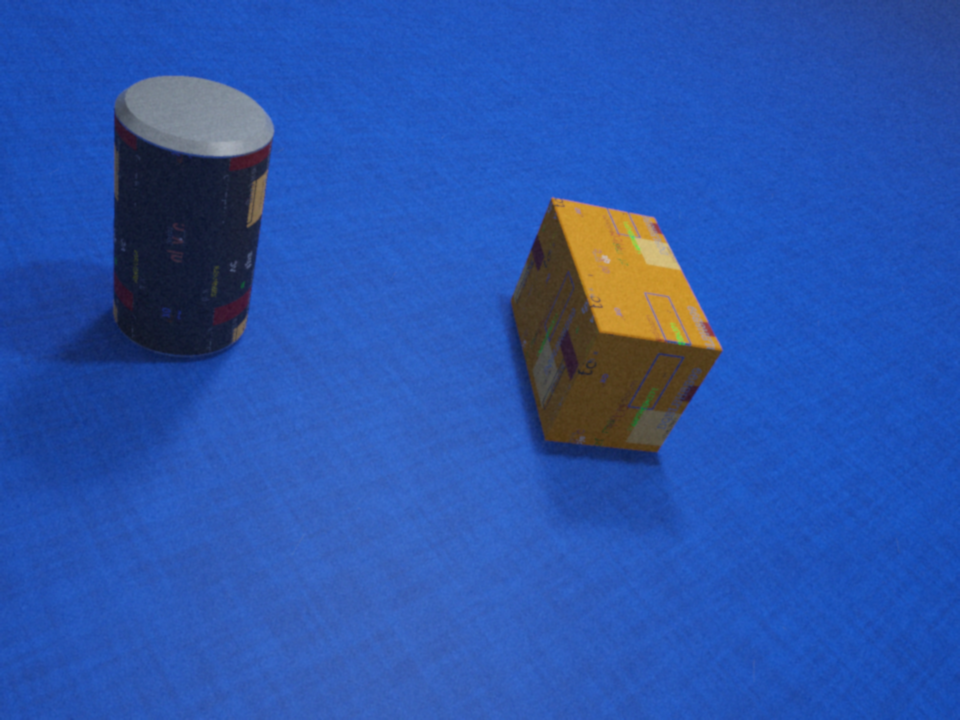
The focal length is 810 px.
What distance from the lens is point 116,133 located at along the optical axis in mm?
344

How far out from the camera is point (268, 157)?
14.43 inches

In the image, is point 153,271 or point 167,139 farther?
point 153,271

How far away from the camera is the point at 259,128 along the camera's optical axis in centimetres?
35.6

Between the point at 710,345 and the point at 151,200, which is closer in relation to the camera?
the point at 151,200

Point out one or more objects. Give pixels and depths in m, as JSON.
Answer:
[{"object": "can", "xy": [187, 212], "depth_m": 0.351}]

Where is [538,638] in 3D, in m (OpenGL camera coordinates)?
(0.025, -0.120, -0.350)

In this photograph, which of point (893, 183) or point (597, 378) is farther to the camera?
point (893, 183)

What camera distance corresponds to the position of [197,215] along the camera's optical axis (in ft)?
1.159

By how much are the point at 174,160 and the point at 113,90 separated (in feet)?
0.997

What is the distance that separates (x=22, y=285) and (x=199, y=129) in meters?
0.150

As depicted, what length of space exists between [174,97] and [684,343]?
0.864 feet

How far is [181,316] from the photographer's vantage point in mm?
388

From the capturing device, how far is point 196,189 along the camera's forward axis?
345mm

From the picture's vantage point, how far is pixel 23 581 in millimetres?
304

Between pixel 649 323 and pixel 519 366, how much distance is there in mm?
99

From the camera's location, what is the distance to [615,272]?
43.7 cm

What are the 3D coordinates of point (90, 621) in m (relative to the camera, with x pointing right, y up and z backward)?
(-0.144, -0.096, -0.300)
